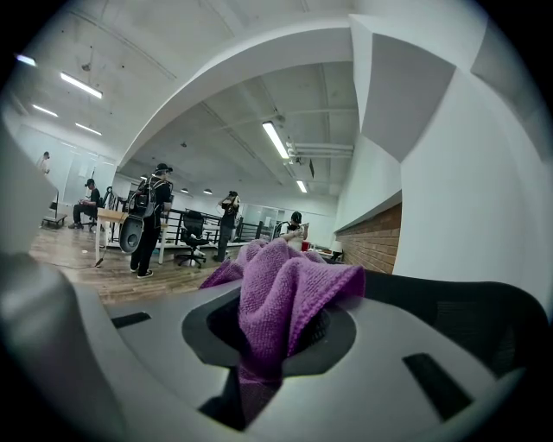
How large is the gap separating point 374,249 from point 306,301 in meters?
1.309

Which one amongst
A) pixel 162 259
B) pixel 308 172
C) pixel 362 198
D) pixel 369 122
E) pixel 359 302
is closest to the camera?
pixel 359 302

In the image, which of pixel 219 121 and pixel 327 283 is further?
pixel 219 121

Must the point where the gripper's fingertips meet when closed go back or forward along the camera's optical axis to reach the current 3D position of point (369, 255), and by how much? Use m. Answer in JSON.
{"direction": "forward", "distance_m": 0.983}

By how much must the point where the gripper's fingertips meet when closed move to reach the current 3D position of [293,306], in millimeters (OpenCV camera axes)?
(19, 2, -37)

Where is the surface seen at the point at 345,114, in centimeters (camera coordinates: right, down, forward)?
(114.6, -166.6, 161.7)

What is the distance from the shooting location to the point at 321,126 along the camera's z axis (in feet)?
7.038

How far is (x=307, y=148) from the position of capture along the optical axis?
95.23 inches

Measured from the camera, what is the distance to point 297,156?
2.759m

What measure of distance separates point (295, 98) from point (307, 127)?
0.682 metres

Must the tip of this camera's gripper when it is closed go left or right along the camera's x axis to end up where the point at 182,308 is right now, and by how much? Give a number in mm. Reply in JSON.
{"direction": "left", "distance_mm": 40}

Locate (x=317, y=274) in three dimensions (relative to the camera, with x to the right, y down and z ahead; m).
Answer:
(0.025, 0.033, 0.069)

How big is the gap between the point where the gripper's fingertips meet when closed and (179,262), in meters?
3.068

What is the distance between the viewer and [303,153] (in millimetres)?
2620

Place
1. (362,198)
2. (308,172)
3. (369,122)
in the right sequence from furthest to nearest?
(308,172) > (362,198) > (369,122)

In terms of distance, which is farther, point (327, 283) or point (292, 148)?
point (292, 148)

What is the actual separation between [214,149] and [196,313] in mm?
4430

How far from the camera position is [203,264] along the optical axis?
8.376ft

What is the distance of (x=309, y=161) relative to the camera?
3020 millimetres

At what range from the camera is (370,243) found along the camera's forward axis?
1.128 metres

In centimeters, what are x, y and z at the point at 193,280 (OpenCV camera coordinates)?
(-132.3, 104.1, 181.1)

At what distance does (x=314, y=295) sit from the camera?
6.4 cm

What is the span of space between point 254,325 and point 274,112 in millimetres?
2929

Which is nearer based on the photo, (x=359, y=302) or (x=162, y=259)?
(x=359, y=302)

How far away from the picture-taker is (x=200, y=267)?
2393 millimetres

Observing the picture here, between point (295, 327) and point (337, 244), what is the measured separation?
243.8 centimetres

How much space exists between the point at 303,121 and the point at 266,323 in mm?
2897
